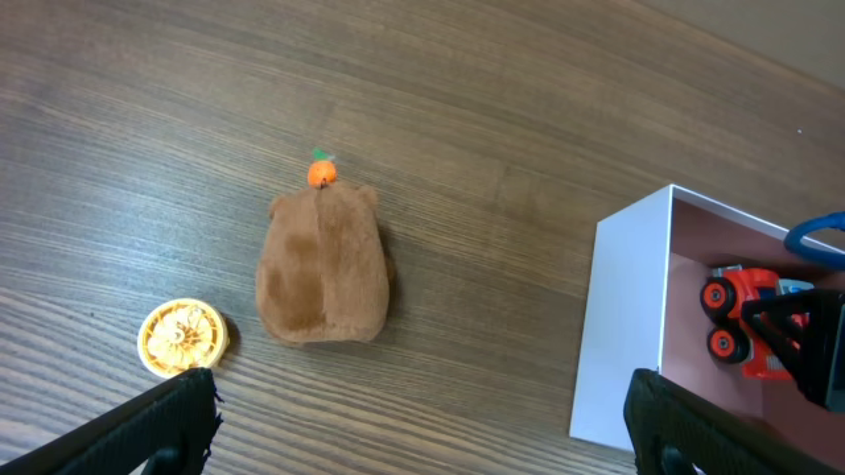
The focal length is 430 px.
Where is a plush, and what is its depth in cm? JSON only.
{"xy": [321, 275], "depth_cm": 25.2}
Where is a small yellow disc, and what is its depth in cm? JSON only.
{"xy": [182, 335], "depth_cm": 27.2}
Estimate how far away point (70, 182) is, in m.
0.305
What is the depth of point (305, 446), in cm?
29.1
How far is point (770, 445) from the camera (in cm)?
6.1
